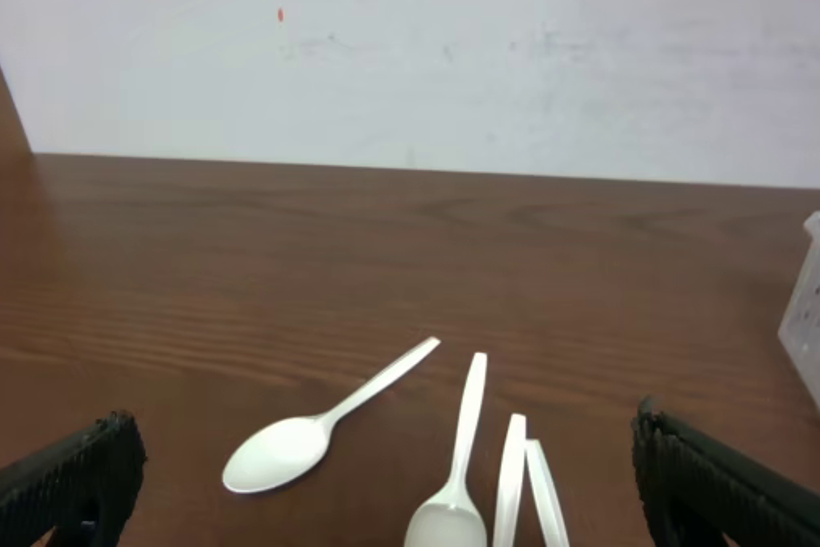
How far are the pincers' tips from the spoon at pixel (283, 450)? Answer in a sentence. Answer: The distance from the fingertips to the spoon at pixel (283, 450) is 20.1 cm.
